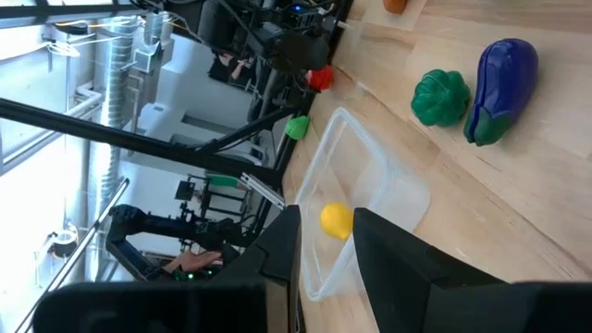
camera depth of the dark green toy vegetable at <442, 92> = 24.8 centimetres
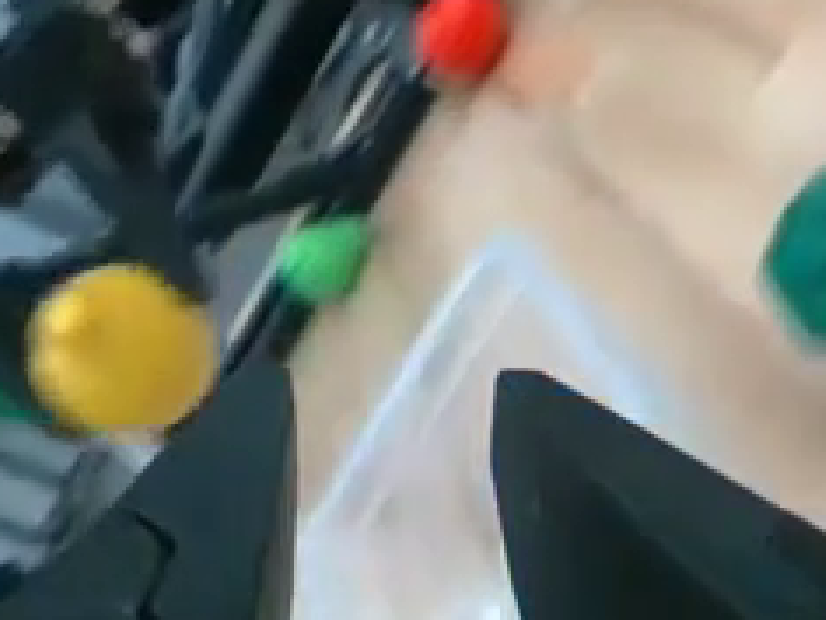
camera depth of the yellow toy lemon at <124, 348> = 27.3 centimetres
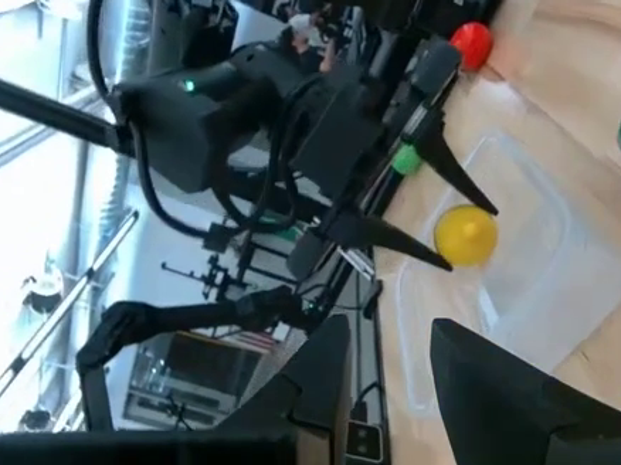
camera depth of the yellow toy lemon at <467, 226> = 29.8 centimetres
